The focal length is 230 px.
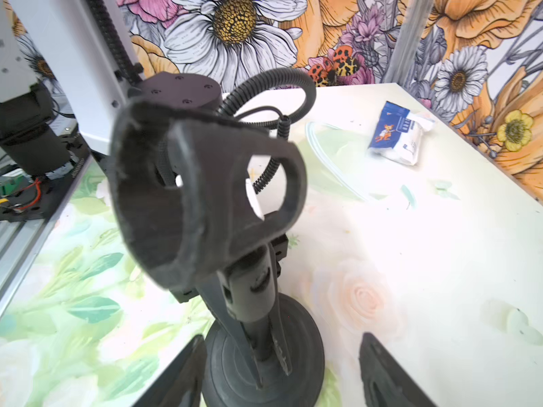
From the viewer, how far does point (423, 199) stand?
13.50 inches

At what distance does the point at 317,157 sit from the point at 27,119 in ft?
1.34

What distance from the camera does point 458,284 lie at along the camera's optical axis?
25.4 centimetres

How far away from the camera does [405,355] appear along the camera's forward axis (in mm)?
208

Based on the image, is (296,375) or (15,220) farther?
(15,220)

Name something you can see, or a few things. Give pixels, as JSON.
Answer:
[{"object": "clip holder", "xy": [208, 190]}]

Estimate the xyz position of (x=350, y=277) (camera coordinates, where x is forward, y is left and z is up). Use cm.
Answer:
(26.2, -9.3, -8.2)

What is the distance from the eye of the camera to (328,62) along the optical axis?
24.20 inches

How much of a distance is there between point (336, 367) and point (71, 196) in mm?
420

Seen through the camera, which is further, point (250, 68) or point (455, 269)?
point (250, 68)

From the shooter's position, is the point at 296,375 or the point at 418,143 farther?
the point at 418,143

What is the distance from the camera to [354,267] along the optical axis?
270 millimetres

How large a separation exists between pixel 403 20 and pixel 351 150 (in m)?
0.40

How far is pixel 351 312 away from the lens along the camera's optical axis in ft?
0.77

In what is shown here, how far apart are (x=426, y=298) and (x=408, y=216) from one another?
11.6 centimetres

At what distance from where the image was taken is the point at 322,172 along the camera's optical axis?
15.31 inches

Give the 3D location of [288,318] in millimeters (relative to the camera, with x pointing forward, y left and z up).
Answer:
(229, -18, -110)

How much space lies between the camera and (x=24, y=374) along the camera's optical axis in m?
0.21
